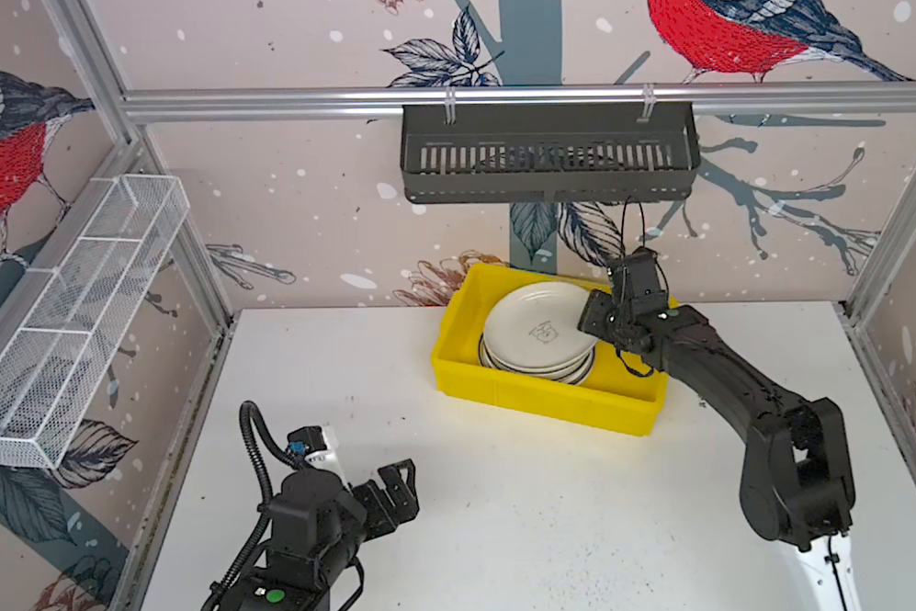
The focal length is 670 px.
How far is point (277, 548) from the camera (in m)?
0.624
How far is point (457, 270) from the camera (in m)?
1.233
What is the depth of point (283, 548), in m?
0.622
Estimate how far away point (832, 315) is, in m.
1.257
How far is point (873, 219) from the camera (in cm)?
114.6
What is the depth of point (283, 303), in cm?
128.8
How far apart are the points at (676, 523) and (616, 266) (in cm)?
38.1
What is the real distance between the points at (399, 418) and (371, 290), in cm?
29.7
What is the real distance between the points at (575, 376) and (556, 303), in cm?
15.7
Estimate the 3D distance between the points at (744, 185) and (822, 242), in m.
0.205
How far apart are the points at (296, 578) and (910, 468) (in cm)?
93.1
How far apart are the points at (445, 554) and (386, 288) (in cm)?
54.5
